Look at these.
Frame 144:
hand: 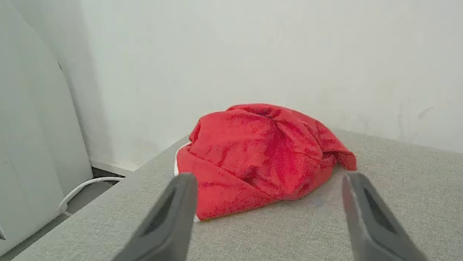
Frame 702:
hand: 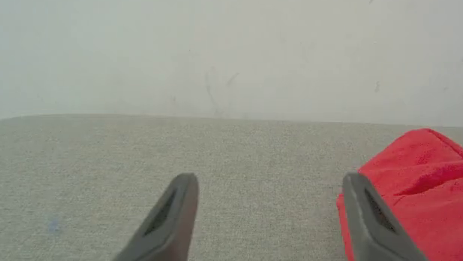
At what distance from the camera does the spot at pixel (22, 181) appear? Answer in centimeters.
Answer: 34.7 cm.
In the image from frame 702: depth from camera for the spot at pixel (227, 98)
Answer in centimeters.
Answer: It's 61.0 cm away.
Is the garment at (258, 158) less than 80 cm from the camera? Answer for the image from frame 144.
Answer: Yes.
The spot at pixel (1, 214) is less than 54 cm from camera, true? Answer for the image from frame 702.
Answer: Yes.
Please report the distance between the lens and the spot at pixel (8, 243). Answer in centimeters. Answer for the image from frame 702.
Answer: About 27.4 cm from the camera.
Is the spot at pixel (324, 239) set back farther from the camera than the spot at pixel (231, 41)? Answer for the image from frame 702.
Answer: No.
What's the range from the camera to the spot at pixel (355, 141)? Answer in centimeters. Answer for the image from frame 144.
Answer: It's about 47.9 cm away.
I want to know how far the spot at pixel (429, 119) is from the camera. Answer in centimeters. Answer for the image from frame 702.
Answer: Close to 57.1 cm.
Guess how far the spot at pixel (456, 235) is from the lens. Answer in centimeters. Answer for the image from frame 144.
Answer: It's about 28.8 cm away.
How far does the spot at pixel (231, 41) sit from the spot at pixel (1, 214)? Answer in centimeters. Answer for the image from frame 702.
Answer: About 37.1 cm apart.
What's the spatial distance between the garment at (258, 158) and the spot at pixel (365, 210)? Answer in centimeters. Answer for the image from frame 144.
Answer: Approximately 26.0 cm.
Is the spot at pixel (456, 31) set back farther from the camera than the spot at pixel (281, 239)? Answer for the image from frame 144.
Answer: Yes.
